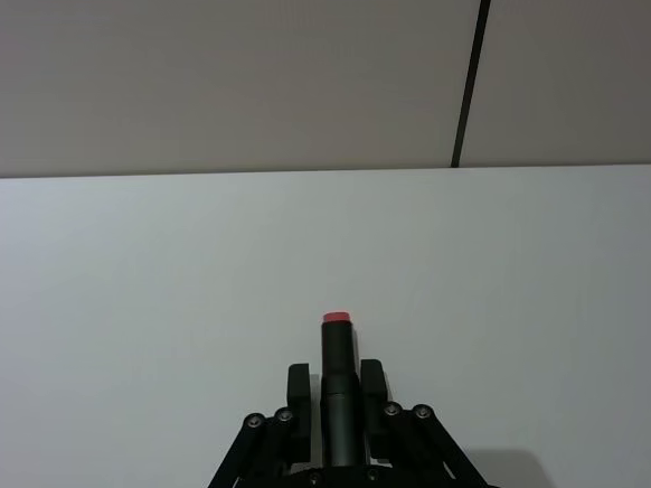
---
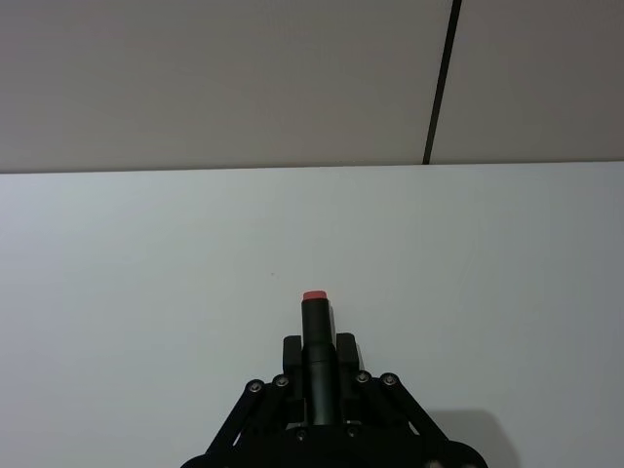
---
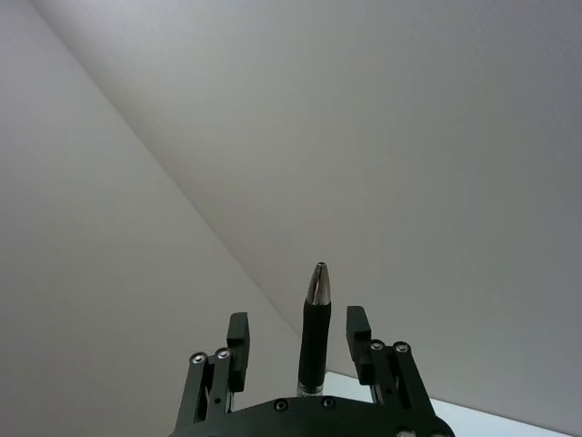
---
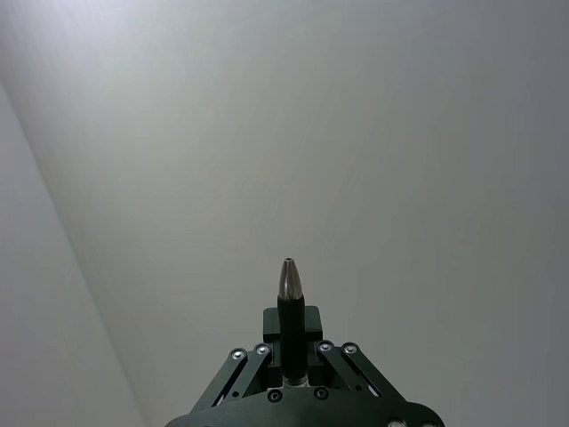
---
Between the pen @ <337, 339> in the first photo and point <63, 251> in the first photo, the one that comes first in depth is the pen @ <337, 339> in the first photo.
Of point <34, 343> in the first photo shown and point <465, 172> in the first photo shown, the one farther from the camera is point <465, 172> in the first photo shown.
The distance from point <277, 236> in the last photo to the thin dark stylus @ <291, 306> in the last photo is 29.0 centimetres.
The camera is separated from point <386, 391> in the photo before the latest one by 13.4 centimetres.
